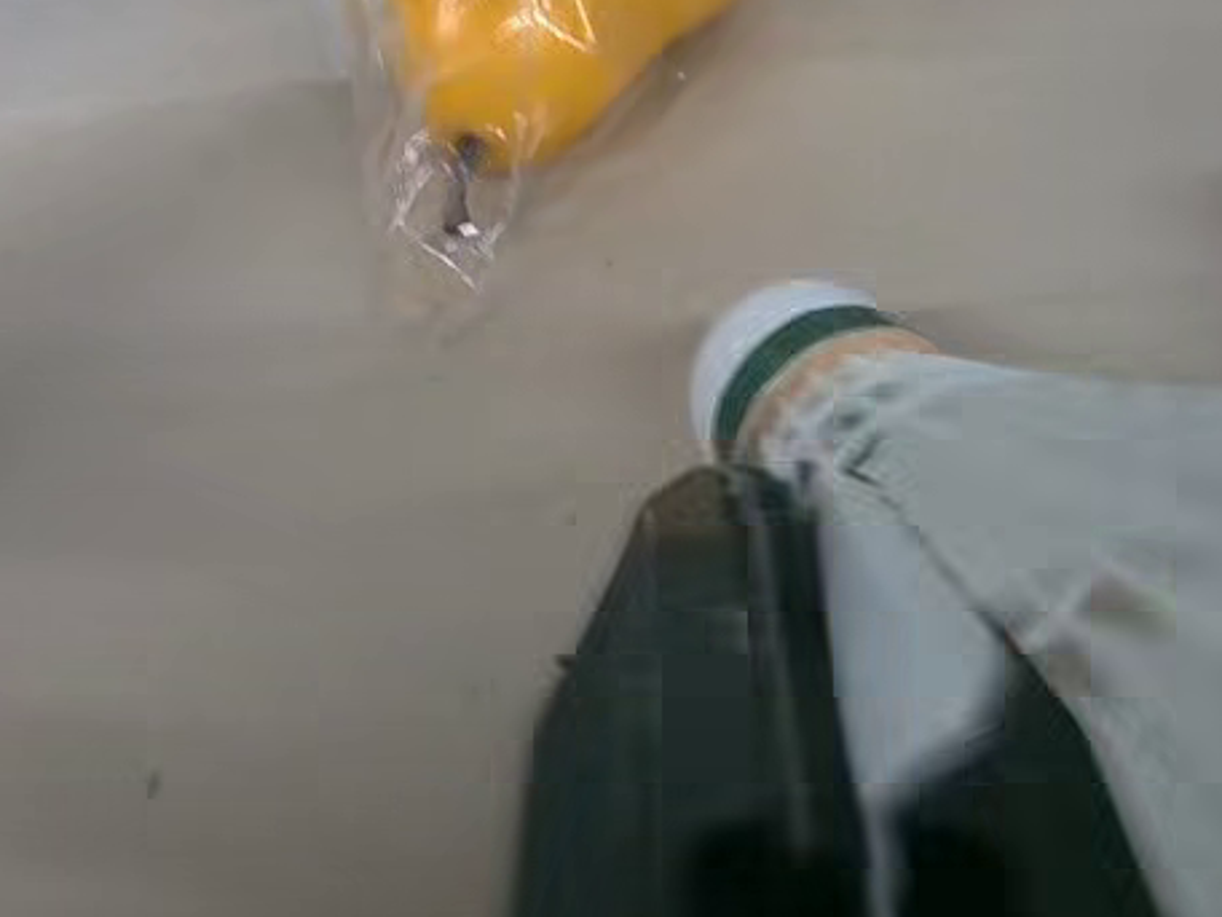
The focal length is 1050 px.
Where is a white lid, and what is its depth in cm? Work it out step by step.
Pixel: (759, 315)
Edges: (691, 406), (829, 283)
Apparent size = sqrt((829 - 691)**2 + (406 - 283)**2) = 185 px
True size ~ 2.2 cm
Depth = focal length * true size / apparent size = 1050 * 2.2 / 185 = 12.5 cm
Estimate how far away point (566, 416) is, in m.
0.14
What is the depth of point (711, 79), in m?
0.19
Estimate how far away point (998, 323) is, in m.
0.13
